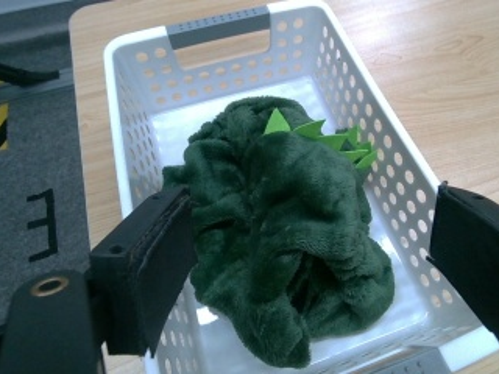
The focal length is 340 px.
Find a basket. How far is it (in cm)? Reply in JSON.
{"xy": [297, 70], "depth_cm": 31.3}
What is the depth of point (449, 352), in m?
0.153
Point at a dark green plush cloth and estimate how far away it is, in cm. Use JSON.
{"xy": [292, 273], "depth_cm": 16.2}
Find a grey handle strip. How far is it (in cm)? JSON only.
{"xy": [203, 30], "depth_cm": 25.4}
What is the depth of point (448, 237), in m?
0.091
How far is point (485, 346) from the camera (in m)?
0.154
